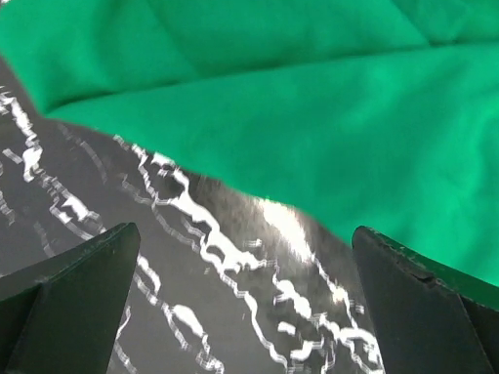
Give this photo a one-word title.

Cloth

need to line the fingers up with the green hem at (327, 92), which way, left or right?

right

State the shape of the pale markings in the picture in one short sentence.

They are jagged, branching lines.

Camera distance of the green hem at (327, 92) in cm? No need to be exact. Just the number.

16

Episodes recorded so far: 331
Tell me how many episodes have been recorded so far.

331 episodes

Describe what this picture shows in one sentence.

A folded green cloth lies on a shiny, dark marble-patterned surface, with two black gripper fingers at the lower edges of the view.

